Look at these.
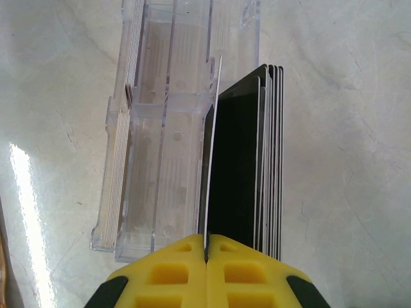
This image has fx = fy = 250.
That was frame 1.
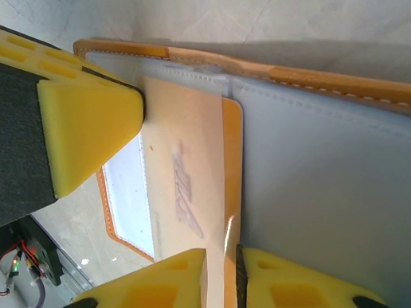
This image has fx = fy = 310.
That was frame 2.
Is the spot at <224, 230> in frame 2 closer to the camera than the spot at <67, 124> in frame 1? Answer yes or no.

yes

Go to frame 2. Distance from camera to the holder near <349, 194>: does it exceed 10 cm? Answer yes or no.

no

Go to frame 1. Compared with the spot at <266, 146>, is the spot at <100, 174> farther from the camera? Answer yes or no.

yes

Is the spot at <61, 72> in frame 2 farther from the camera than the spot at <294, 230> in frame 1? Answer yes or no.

no

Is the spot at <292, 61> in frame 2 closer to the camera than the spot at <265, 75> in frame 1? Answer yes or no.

yes

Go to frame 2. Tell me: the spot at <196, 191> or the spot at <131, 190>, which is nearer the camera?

the spot at <196, 191>

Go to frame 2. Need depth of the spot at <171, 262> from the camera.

~8 cm

